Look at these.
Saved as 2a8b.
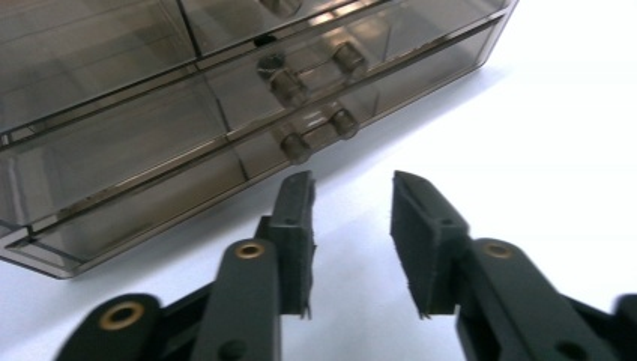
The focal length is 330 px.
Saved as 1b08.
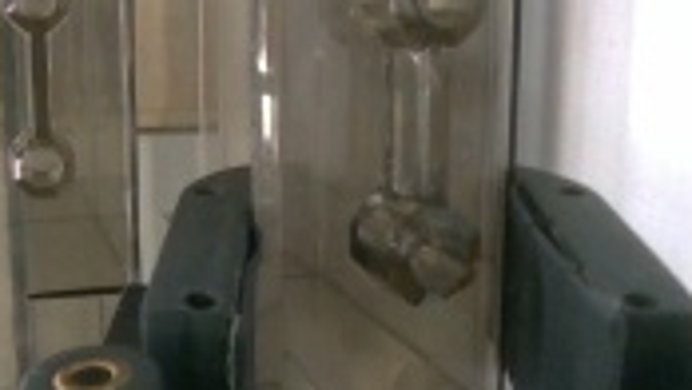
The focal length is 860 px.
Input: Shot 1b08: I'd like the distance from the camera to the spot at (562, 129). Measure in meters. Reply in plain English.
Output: The image puts the spot at (562, 129) at a depth of 0.152m.
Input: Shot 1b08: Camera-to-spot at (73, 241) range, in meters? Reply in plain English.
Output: The range from the camera to the spot at (73, 241) is 0.134m.
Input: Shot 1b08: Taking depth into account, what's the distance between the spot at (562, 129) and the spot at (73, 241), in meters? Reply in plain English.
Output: The distance from the spot at (562, 129) to the spot at (73, 241) is 0.085m.
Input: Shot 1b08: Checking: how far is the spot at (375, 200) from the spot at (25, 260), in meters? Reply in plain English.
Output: Going straight from the spot at (375, 200) to the spot at (25, 260) covers 0.072m.
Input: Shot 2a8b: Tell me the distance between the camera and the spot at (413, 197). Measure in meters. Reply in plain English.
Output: The image puts the spot at (413, 197) at a depth of 0.086m.
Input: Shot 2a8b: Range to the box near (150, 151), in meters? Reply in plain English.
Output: Measured from the camera, the box near (150, 151) is 0.106m away.
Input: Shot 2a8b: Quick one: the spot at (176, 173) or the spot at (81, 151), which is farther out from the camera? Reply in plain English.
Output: When the spot at (81, 151) and the spot at (176, 173) are compared by camera distance, the farther is the spot at (176, 173).
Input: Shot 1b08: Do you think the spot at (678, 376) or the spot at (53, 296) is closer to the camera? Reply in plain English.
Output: Of the spot at (678, 376) and the spot at (53, 296), the shallower in depth is the spot at (678, 376).
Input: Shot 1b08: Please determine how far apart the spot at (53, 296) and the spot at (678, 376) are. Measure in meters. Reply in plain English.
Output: As the crow flies, the spot at (53, 296) to the spot at (678, 376) is 0.097m.
